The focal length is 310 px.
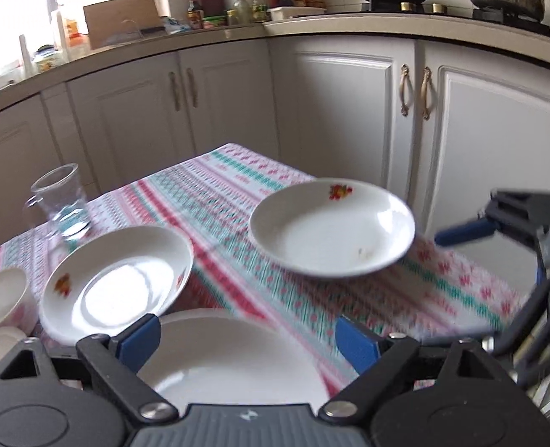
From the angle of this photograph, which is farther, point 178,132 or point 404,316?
point 178,132

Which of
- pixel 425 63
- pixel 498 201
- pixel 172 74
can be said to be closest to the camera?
pixel 498 201

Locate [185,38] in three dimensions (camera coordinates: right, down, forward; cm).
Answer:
(-28.0, -61.6, 87.3)

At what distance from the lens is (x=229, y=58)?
3.395 feet

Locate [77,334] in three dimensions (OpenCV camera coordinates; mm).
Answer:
(-192, 107, 247)

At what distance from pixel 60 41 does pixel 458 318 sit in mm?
1547

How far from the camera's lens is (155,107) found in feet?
3.150

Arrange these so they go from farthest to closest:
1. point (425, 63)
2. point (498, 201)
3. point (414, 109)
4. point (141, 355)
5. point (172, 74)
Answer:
point (172, 74), point (414, 109), point (425, 63), point (498, 201), point (141, 355)

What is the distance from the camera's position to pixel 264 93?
1.188 m

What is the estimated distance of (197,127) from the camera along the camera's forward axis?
1085mm

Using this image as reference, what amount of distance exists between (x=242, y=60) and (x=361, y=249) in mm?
998

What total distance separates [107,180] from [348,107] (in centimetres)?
83.6

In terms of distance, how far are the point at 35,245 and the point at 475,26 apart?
0.950 metres

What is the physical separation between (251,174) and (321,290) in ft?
0.926

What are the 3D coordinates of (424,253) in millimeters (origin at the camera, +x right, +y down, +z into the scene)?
(169, 31, 325)

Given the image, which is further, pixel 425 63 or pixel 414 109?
pixel 414 109

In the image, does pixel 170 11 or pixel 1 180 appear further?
pixel 170 11

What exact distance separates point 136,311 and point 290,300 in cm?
15.7

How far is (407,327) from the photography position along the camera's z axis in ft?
0.816

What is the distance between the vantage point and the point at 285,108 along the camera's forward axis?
1200mm

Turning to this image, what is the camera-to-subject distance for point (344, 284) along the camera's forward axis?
30.1 centimetres

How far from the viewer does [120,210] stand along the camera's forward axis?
465mm

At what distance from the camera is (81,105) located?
796mm
